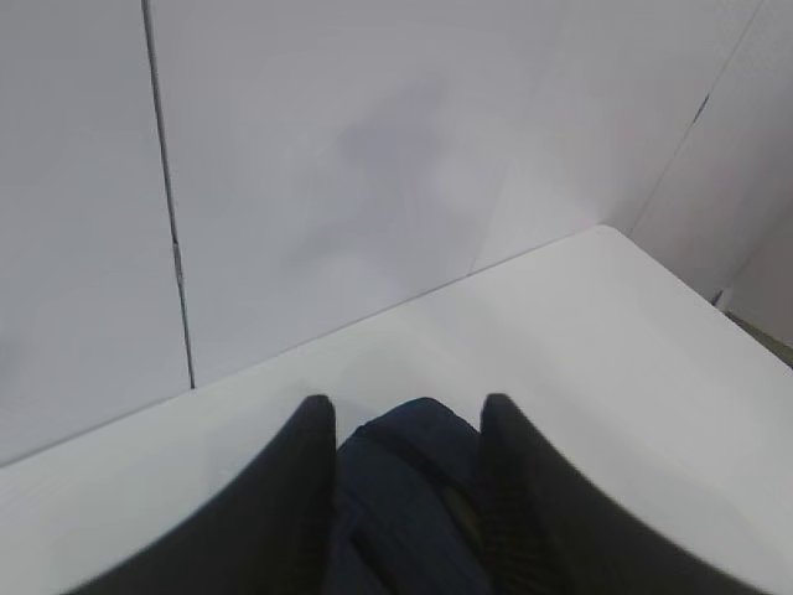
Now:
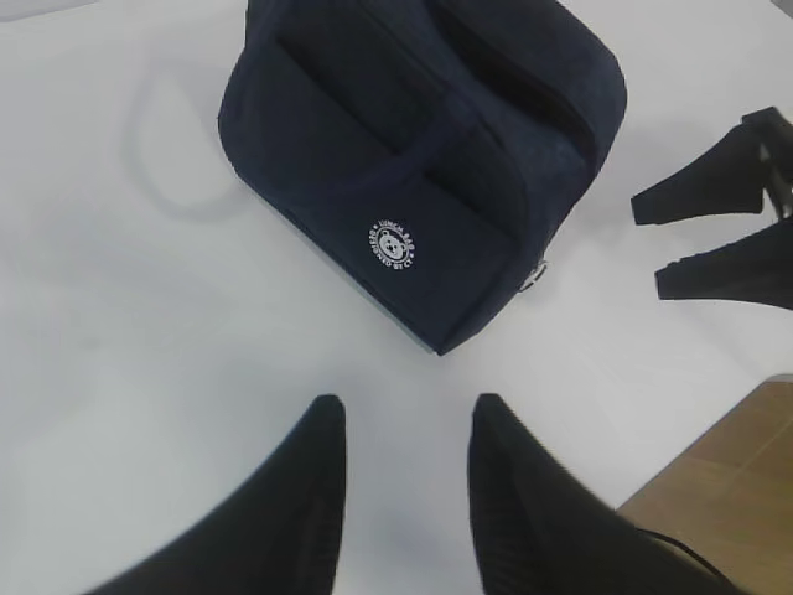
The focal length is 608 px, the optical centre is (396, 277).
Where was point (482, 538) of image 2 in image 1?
on the gripper
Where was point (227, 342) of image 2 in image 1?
out of view
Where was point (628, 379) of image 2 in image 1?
out of view
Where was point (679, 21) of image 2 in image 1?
[650, 365]
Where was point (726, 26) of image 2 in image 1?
[692, 366]
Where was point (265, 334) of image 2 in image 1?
out of view
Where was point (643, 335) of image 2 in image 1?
out of view
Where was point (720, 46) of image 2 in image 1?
[688, 389]
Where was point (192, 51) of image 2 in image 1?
[236, 445]
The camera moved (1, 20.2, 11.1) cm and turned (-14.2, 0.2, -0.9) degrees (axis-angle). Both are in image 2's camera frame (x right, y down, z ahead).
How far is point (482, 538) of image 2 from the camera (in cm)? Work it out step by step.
Same point in image 1: it moves with the camera, so can't triangulate
Depth ≈ 10.3 cm
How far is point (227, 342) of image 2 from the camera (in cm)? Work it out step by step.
Same point in image 1: out of view, so can't triangulate
Depth ≈ 39.2 cm
